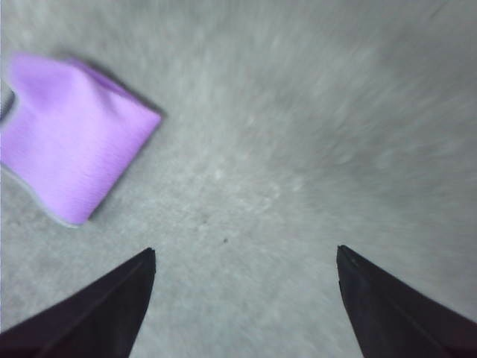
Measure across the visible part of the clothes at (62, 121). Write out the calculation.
Physical size ≈ 12.4 cm
Edges: (19, 181), (99, 72)
Size in the image = sqrt((99 - 19)^2 + (181 - 72)^2) = 135 px
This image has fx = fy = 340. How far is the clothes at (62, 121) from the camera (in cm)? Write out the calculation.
Distance = focal length * physical size / size in the image = 340 * 12.4 / 135 = 31.2 cm
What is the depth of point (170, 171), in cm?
29.3
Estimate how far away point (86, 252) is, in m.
0.305
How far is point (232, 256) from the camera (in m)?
0.275
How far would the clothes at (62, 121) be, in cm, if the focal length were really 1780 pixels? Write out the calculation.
Distance = focal length * physical size / size in the image = 1780 * 12.4 / 135 = 163.5 cm
